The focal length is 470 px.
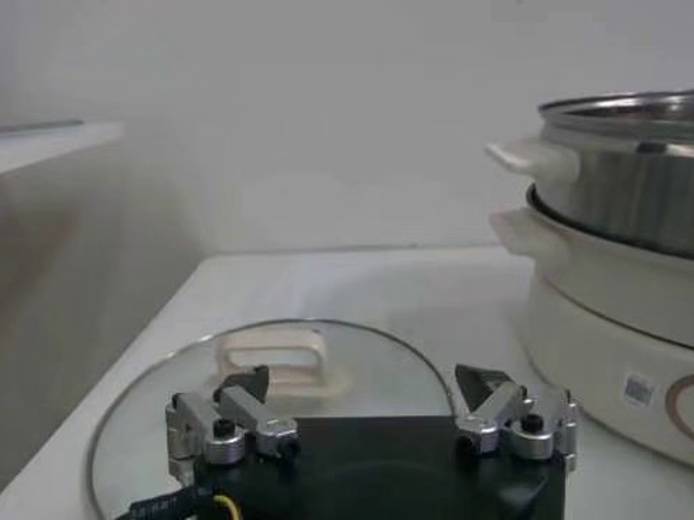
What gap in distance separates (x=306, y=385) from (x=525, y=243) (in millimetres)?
195

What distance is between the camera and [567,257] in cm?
32.8

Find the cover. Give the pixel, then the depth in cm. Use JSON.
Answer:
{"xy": [293, 365], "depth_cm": 35.6}

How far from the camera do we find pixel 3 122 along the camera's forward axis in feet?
2.117

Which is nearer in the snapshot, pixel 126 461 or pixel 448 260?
pixel 126 461

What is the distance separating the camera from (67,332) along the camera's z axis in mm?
764

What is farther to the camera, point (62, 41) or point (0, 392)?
point (0, 392)

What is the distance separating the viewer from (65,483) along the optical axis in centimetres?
32.1

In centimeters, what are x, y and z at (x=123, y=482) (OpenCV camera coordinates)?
(-15.6, 15.5, 31.8)

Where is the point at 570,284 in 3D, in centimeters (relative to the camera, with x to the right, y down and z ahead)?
(16.0, 1.8, 33.5)

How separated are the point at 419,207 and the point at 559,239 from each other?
0.356 m

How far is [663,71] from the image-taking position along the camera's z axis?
601 millimetres

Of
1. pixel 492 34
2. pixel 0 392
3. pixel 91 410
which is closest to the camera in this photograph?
pixel 91 410

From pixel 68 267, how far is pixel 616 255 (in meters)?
0.747

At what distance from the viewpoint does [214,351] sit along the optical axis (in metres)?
0.464

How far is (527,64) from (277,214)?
39.3 cm

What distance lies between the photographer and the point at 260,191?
26.55 inches

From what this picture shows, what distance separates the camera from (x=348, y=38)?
1.963 feet
